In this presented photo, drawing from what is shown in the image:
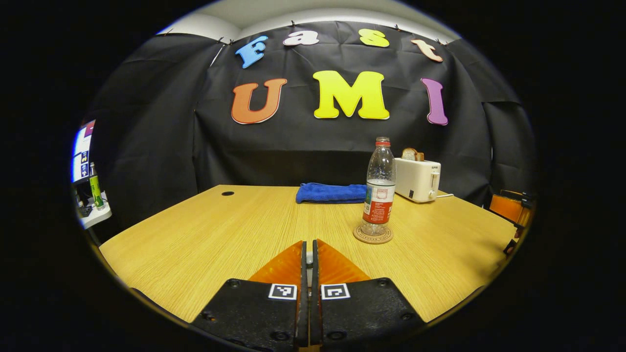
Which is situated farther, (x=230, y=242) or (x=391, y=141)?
(x=391, y=141)

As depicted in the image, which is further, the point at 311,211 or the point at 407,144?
the point at 407,144

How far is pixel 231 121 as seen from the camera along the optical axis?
0.666m

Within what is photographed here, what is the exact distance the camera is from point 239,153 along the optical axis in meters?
0.681

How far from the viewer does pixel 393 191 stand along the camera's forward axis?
0.269 m

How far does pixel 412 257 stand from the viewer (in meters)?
0.200

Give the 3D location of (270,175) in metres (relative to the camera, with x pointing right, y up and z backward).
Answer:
(-0.185, 0.024, -0.692)

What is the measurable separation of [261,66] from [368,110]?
0.653 meters

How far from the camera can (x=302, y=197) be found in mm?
513

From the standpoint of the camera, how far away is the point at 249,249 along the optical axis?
0.238 m

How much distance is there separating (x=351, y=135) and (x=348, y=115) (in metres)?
0.105

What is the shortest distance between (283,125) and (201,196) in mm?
482

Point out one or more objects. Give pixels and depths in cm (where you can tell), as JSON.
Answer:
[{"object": "clear water bottle", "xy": [379, 195]}, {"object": "white toaster", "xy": [418, 180], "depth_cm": 43.2}, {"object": "wooden table", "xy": [195, 234], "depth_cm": 24.6}, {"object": "folded blue towel", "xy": [330, 193], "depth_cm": 52.3}, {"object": "round coaster", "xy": [373, 235], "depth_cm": 28.4}, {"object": "side shelf", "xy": [93, 215]}]

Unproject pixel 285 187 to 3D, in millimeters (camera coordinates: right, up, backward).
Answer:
(-111, -37, -670)

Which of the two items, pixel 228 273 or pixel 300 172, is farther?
pixel 300 172

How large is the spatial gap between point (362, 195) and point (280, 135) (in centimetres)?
44.3

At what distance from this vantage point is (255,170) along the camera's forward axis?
696 millimetres

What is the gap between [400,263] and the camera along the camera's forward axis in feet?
0.625
